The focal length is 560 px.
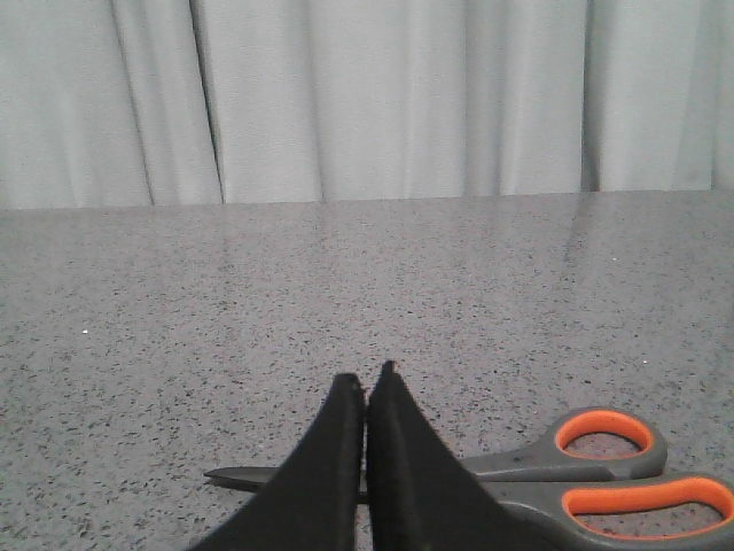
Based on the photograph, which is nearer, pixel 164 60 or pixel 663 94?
pixel 164 60

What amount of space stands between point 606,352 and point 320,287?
19.0cm

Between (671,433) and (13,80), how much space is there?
59.5cm

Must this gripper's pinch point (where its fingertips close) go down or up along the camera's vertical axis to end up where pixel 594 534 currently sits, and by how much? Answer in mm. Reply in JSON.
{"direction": "down", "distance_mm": 61}

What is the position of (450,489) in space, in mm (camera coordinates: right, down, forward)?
(11, 31, 74)

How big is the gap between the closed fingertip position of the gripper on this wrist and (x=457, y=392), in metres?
0.177

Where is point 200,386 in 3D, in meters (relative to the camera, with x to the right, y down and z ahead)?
(-0.085, 0.068, 0.289)

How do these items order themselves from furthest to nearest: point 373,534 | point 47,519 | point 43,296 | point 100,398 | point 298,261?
point 298,261 > point 43,296 > point 100,398 > point 47,519 > point 373,534

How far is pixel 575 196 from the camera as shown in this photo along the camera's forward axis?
24.13 inches

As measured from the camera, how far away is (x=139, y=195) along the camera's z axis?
583 millimetres

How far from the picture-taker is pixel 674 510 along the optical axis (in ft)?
0.707

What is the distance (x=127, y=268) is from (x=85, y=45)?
0.232 m

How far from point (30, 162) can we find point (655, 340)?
56.8cm

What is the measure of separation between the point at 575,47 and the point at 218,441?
523 millimetres

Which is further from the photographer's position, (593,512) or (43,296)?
(43,296)

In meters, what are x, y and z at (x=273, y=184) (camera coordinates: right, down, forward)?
(-0.099, -0.072, 0.592)

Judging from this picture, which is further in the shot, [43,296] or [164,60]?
[164,60]

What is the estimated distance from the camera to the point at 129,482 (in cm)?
22.8

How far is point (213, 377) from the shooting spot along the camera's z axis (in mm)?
297

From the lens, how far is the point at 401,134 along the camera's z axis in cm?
58.6

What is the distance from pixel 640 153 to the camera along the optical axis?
0.622 metres

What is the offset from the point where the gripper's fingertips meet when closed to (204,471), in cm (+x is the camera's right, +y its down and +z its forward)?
(-6.7, 5.6, 11.7)

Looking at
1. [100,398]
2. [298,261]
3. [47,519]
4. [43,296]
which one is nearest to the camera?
[47,519]

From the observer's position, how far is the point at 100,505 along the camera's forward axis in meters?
0.217

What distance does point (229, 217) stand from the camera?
55.3 cm

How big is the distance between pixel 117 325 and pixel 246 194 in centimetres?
26.4

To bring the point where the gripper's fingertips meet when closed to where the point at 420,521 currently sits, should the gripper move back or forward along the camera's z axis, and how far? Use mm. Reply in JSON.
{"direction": "back", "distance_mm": 50}
